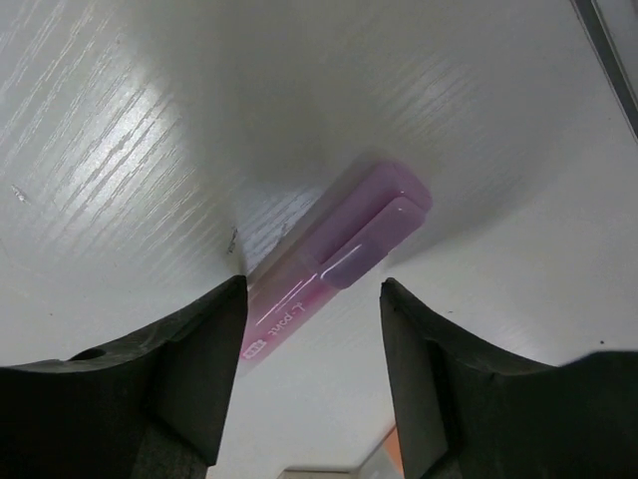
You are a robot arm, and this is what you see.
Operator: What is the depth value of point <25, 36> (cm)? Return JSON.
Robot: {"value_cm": 9.3}
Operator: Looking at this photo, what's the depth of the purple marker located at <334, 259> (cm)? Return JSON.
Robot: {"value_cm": 12.7}
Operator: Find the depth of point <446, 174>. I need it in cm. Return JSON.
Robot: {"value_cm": 13.5}
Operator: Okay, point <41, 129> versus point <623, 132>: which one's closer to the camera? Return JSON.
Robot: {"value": "point <41, 129>"}
